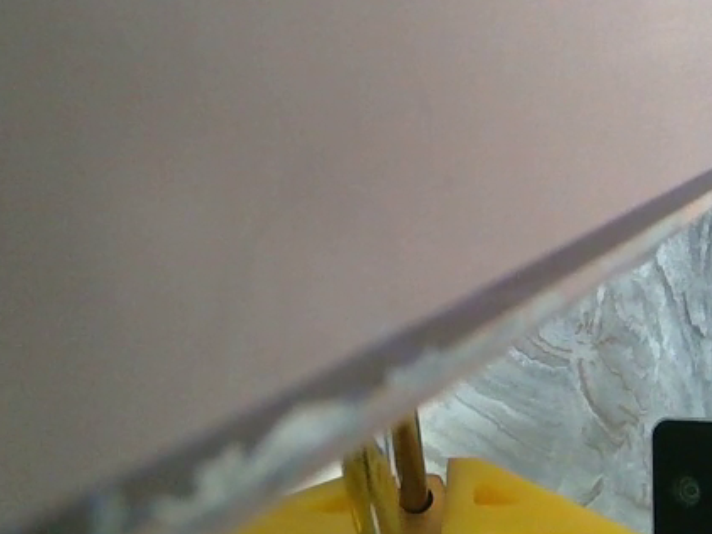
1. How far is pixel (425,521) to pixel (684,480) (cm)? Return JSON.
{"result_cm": 13.0}
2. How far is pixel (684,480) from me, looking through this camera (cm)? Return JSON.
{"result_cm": 17.4}
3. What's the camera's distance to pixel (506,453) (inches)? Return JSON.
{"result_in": 7.6}
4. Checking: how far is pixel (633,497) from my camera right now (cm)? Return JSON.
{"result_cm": 26.7}
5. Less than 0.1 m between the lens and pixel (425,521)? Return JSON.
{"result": true}
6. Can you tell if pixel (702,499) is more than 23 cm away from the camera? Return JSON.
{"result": false}
